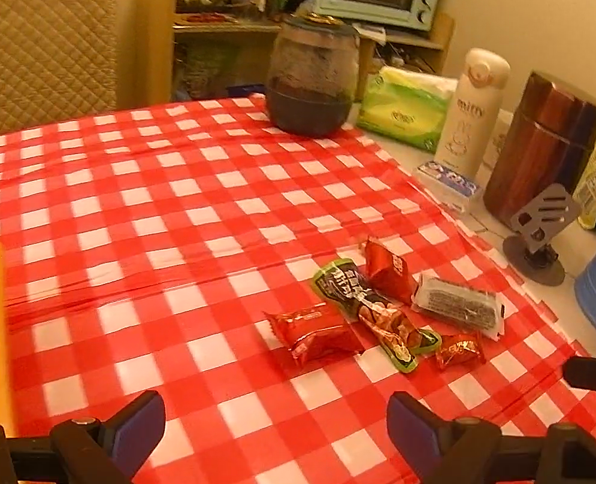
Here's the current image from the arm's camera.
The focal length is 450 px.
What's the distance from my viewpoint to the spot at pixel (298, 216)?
Approximately 463 mm.
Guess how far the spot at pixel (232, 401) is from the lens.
The camera is 283 mm from the spot at pixel (232, 401).
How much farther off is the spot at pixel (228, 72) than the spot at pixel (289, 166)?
Roughly 886 mm.
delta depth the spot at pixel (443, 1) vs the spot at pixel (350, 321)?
Approximately 929 mm.
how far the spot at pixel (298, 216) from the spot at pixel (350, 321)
Best guess: 144 mm.
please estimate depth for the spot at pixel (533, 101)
The camera is 469 mm from the spot at pixel (533, 101).
